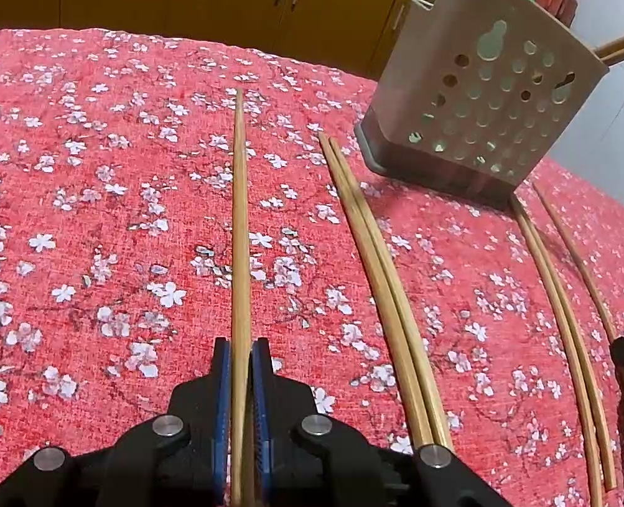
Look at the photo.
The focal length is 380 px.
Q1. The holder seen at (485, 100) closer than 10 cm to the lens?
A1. no

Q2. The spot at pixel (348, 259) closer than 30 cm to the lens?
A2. yes

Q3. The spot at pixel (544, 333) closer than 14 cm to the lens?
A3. no

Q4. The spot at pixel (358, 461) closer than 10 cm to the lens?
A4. yes

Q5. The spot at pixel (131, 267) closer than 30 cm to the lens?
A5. yes

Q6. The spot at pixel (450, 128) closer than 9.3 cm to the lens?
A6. no

